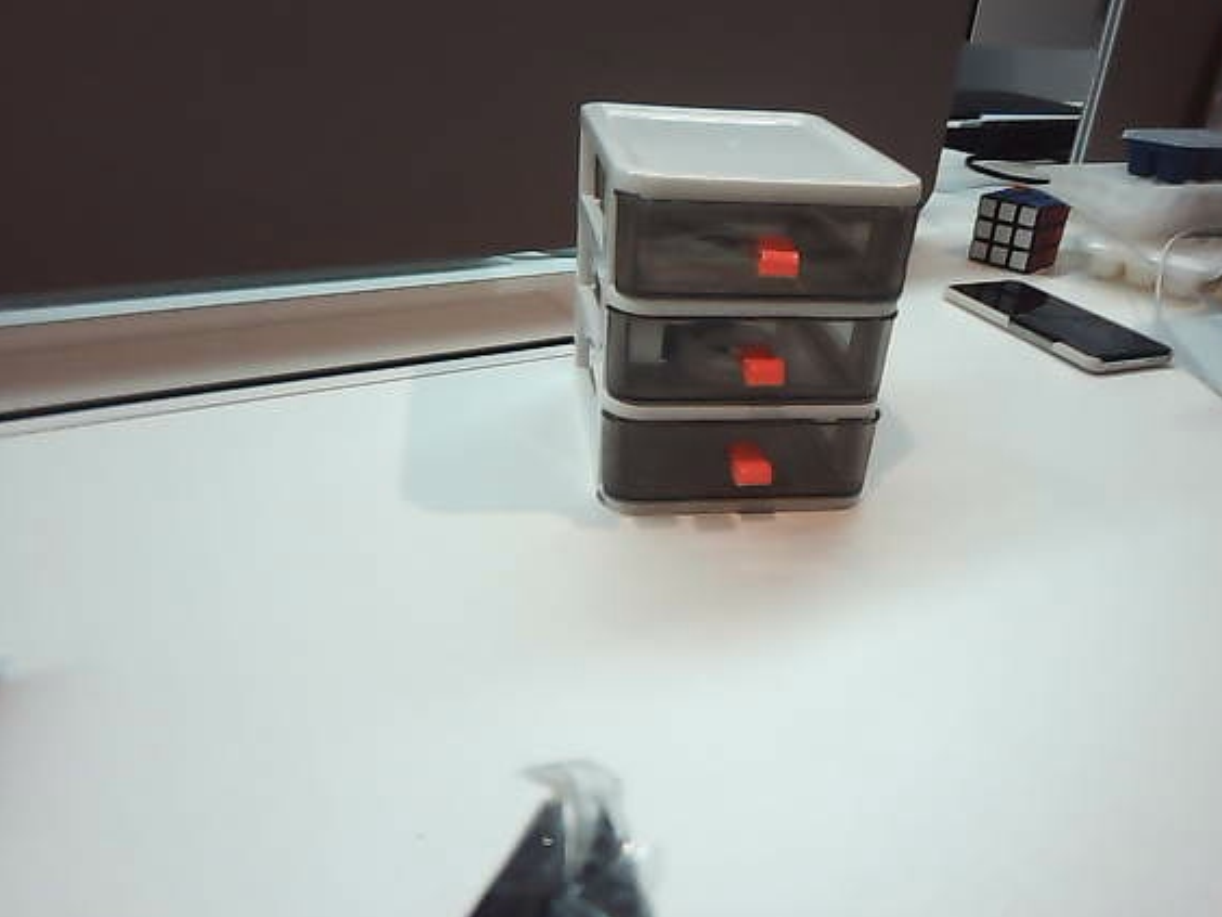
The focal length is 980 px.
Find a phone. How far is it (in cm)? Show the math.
Location: (1056, 321)
Edges: (959, 283), (1147, 367)
Span in pixels = sqrt((1147 - 959)^2 + (367 - 283)^2) = 206 px
True span: about 16.5 cm
Depth = focal length * true span / span in pixels = 980 * 16.5 / 206 = 78.5 cm
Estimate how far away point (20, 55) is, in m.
0.543
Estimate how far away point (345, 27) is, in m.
0.611
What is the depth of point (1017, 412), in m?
0.610
